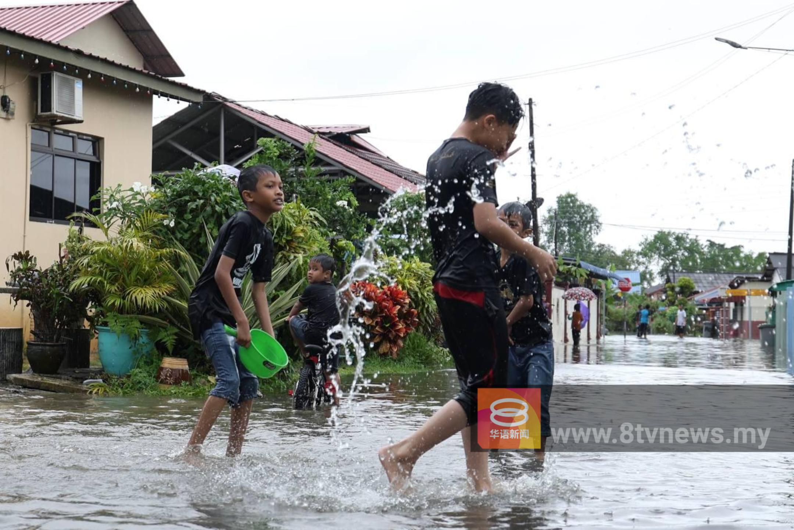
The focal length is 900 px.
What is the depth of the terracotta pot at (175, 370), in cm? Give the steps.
Edges: (157, 371), (189, 371)
Physical size ≈ 32.9 cm
Size in the image = 189 − 157 = 32 px
Distance from the camera = focal length × physical size ÷ size in the image = 900 × 32.9 ÷ 32 = 925.3 cm
